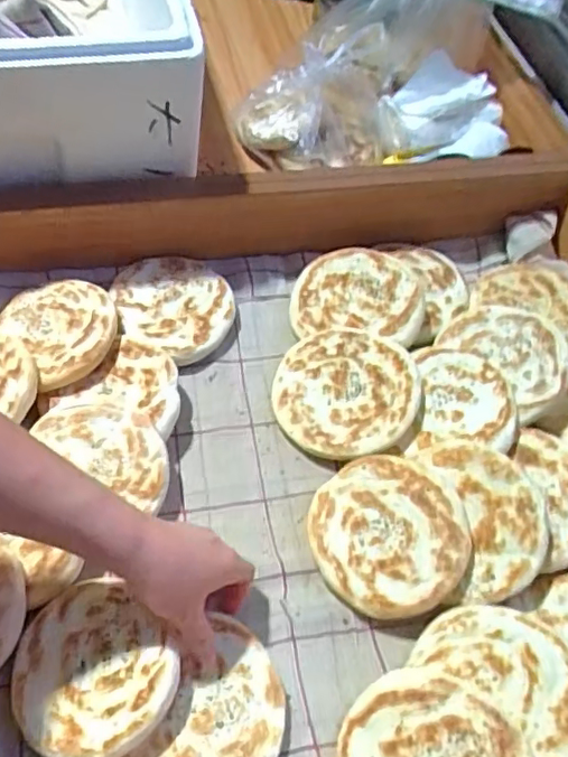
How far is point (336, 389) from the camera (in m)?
0.59
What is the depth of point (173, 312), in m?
0.65
